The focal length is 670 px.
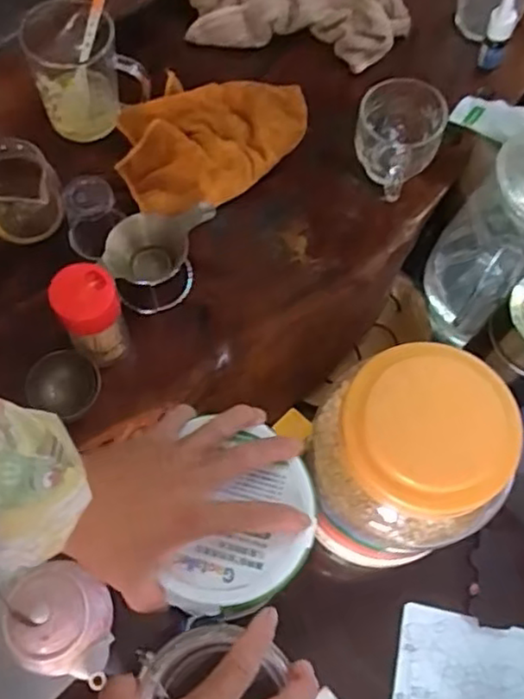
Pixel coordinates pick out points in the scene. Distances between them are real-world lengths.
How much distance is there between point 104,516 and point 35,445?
2.45 inches

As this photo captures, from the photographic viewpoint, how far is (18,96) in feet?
2.28

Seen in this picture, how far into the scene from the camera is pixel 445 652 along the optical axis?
0.58 meters

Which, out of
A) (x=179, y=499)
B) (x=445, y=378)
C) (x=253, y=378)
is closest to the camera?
(x=179, y=499)

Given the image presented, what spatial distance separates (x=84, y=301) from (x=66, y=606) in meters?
0.24

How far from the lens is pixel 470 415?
0.44 metres

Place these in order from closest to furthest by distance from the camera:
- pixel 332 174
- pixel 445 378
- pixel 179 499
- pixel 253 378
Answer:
pixel 179 499 → pixel 445 378 → pixel 253 378 → pixel 332 174

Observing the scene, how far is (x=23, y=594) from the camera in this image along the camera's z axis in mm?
505

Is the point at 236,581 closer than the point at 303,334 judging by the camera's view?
Yes

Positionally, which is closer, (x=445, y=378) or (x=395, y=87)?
(x=445, y=378)

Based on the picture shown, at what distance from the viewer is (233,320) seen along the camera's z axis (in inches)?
24.04

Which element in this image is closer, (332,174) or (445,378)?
(445,378)

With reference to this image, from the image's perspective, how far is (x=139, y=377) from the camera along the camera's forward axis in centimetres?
58.9

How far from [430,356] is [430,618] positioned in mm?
270

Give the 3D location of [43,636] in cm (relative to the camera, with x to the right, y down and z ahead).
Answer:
(-16.8, 22.0, 49.2)

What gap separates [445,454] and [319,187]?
33.5 cm

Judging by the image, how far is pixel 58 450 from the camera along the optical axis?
1.092 ft

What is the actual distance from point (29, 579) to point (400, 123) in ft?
1.74

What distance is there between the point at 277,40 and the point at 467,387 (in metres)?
0.49

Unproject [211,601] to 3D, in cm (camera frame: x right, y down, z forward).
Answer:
(-3.2, 15.7, 40.5)

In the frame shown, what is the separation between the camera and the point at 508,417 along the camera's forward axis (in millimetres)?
447

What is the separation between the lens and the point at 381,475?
0.44 m

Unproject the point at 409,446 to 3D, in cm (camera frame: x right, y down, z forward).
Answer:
(9.8, 6.5, 44.4)
